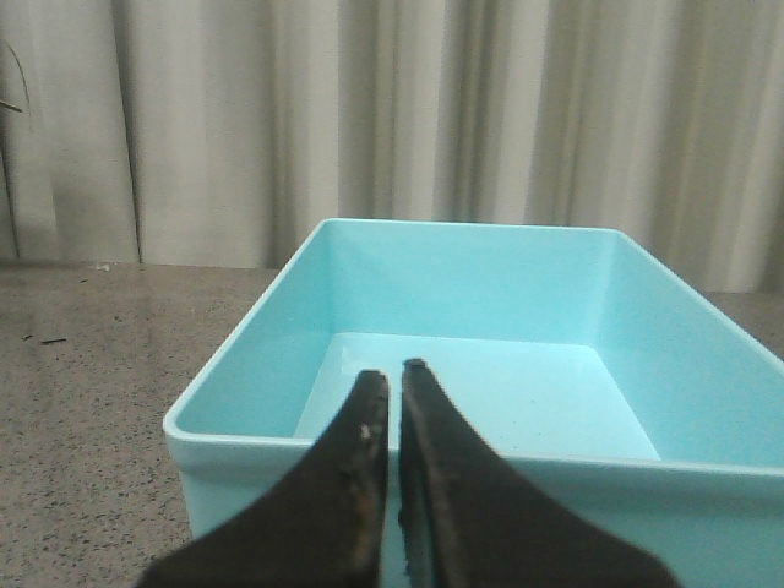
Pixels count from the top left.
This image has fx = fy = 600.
[request] Which way must you shift to be aligned with the large light turquoise-blue rectangular box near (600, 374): left or right?
[reply] Right
[request] How much reach is still needed along the approach axis to get level with the large light turquoise-blue rectangular box? In cm, please. Roughly is fine. Spell it out.
[reply] Twenty-nine centimetres
